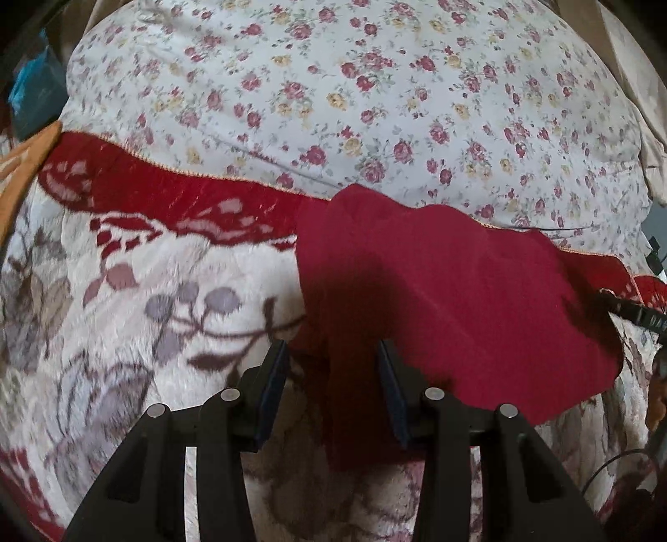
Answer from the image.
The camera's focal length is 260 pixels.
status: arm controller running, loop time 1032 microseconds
Prompt: Identify whichever of point (253, 472) and point (168, 166) lies farther from the camera. Reply in plain English.
Response: Probably point (168, 166).

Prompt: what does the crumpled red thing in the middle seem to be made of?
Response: it looks like it's made of soft fabric.

Prompt: Guess how far the plush blanket near (138, 333) is from the lens. Give it in m. Roughly is fine. Reply in plain English.
Response: I'd estimate 0.14 meters.

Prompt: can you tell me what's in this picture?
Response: a crumpled red cloth lies on a fuzzy patterned blanket, with a flowery fabric bulging up behind it and black gripper jaws in front.

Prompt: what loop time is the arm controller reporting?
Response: 1032 microseconds

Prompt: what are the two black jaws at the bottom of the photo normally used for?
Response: gripping and picking things up

